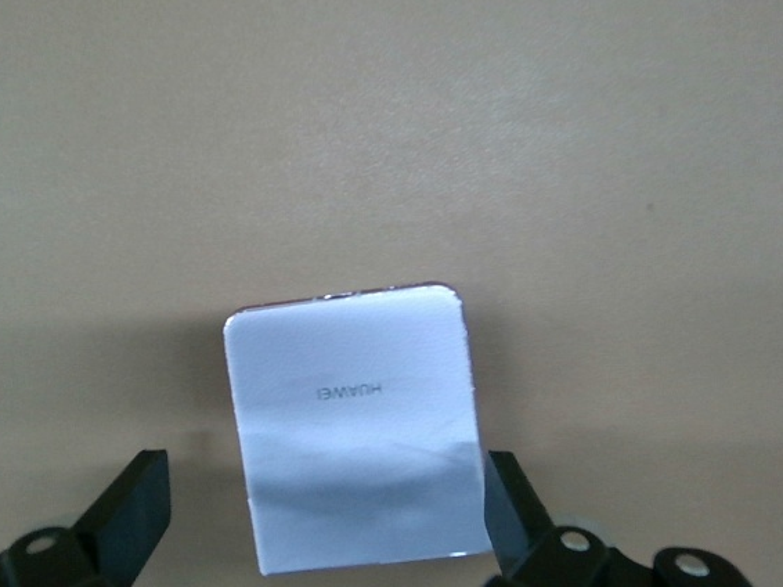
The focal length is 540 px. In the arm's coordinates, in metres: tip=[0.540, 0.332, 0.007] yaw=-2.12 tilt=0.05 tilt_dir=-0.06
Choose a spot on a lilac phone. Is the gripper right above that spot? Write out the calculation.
Lilac phone: at (354, 428)
Where the gripper would land: (327, 463)
Offset right in the image ~ 0.009 m
Offset up in the image ~ 0.010 m
Image right, in the arm's axes = (cos(yaw), sin(yaw)) = (cos(-2.12), sin(-2.12)) = (-0.522, -0.853)
Image up, in the arm's axes = (-sin(yaw), cos(yaw)) = (0.853, -0.522)
Move = offset right * image right + offset up * image up = 0.009 * (-0.522, -0.853) + 0.010 * (0.853, -0.522) = (0.004, -0.013) m
Goal = tip + move = (0.540, 0.332) + (0.004, -0.013) = (0.544, 0.319) m
Length of the move = sqrt(0.004**2 + (-0.013)**2) = 0.014 m
Lined up (within 0.02 m)? 0.014 < 0.02, so yes
